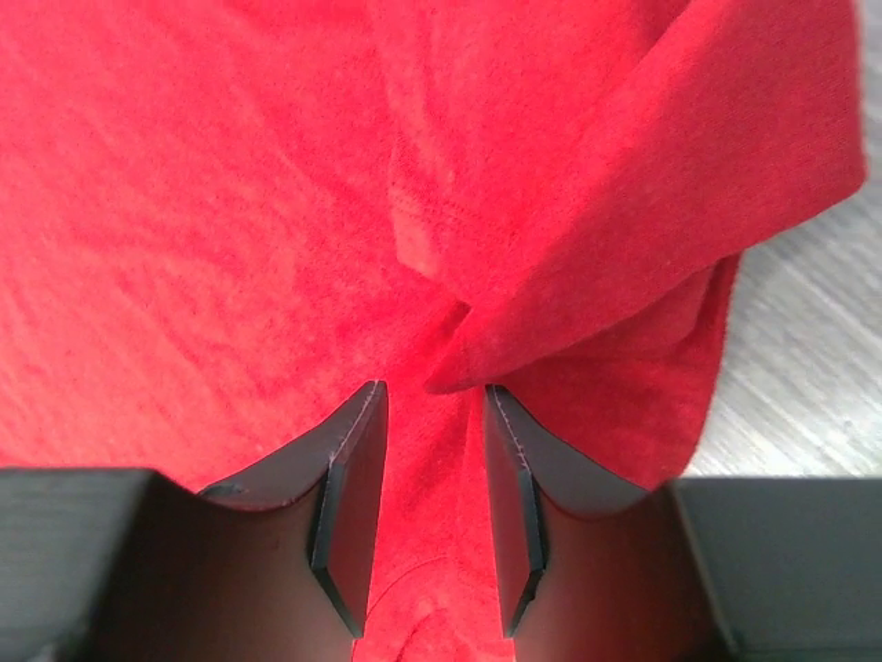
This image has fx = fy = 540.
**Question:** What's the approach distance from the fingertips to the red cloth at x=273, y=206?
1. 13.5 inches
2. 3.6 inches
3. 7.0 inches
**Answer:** 2

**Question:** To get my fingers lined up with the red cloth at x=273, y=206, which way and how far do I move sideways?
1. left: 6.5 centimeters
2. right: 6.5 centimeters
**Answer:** 1

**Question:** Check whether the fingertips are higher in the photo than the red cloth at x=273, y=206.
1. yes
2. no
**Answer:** 2

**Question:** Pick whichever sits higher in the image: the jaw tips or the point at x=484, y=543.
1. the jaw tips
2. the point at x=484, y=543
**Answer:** 1

